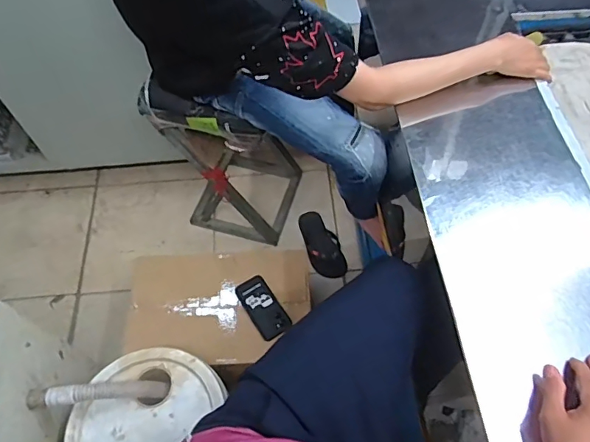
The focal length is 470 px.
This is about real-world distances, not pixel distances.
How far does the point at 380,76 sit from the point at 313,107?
0.156 meters

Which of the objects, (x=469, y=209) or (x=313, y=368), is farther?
(x=469, y=209)

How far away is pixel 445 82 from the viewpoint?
78.3cm

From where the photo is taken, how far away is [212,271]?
4.018 feet

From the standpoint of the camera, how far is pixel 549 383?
540 millimetres

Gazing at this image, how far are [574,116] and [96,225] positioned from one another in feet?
4.462

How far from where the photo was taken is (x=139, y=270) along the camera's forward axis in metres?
1.219

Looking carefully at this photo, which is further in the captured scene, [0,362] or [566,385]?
[0,362]

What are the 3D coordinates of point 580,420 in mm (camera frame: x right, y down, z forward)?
(311, 217, 492)

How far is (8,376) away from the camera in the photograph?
84.4cm

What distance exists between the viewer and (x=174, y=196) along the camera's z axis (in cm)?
159.0

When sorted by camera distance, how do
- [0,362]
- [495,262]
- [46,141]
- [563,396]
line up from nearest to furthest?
[563,396], [495,262], [0,362], [46,141]

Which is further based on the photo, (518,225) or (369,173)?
(369,173)

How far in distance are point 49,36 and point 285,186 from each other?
760 millimetres

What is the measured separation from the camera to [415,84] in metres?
0.771

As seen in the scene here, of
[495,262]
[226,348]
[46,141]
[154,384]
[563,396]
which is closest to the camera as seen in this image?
[563,396]

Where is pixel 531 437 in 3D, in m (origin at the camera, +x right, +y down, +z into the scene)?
(0.269, 0.246, 0.517)

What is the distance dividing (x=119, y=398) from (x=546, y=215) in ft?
2.848

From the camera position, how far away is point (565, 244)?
66.9 centimetres

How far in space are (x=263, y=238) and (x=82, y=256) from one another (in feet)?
1.832

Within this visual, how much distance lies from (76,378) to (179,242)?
1.806ft

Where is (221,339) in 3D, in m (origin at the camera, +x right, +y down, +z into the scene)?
(-0.172, 0.284, 1.140)

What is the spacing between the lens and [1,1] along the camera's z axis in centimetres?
113.4
